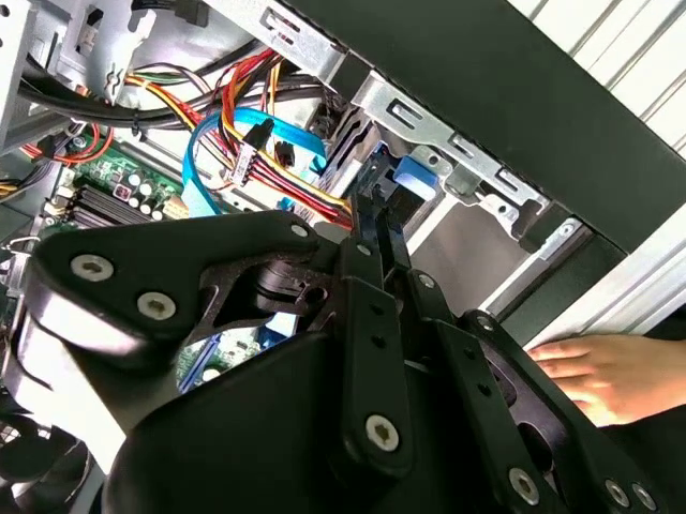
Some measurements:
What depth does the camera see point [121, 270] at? around 7cm
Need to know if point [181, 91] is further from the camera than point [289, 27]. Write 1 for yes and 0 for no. 1
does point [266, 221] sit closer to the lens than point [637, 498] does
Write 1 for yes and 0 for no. 0
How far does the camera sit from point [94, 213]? around 32cm
